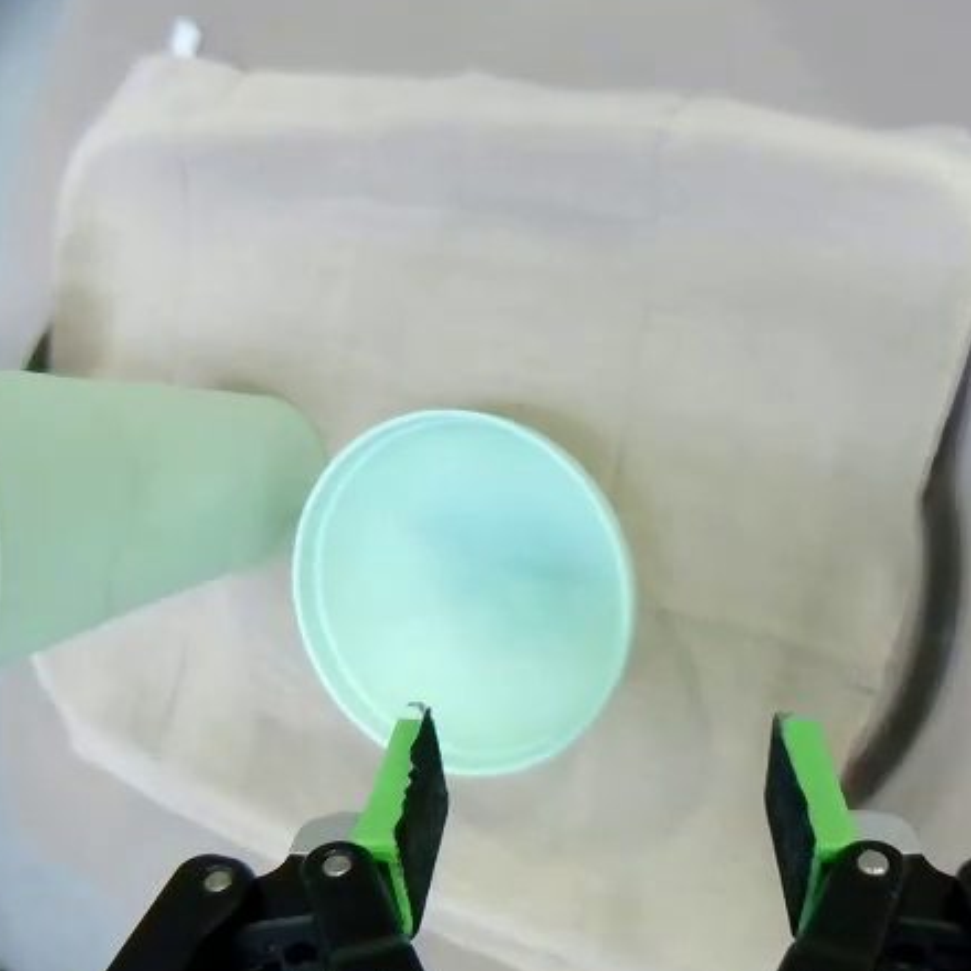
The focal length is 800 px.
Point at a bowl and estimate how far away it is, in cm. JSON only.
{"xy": [464, 592], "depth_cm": 28.1}
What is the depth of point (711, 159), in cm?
23.3
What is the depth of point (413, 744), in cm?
13.1
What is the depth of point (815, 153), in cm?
22.1
